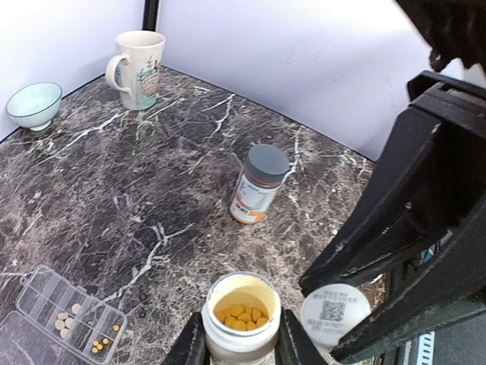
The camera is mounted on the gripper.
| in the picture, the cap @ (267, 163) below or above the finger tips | Above |
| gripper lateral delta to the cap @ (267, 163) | Right by 1.3 inches |
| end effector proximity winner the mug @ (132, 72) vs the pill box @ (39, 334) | The pill box |
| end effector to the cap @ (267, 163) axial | 8.6 inches |
